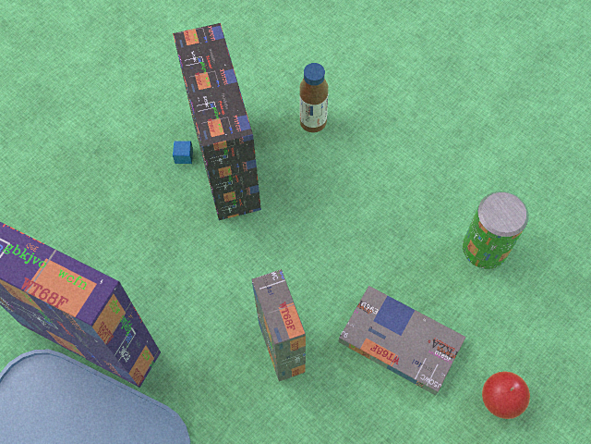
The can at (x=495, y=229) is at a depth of 1.035 m.
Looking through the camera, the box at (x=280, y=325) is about 0.926 m away.
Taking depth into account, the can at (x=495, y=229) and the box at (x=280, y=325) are 0.316 m apart.
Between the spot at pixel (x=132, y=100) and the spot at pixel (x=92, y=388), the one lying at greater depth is the spot at pixel (x=132, y=100).
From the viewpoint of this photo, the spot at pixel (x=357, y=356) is 1.090 m away.
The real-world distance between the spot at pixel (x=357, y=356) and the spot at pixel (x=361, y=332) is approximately 0.035 m.
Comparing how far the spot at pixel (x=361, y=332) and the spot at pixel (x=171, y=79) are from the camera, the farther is the spot at pixel (x=171, y=79).
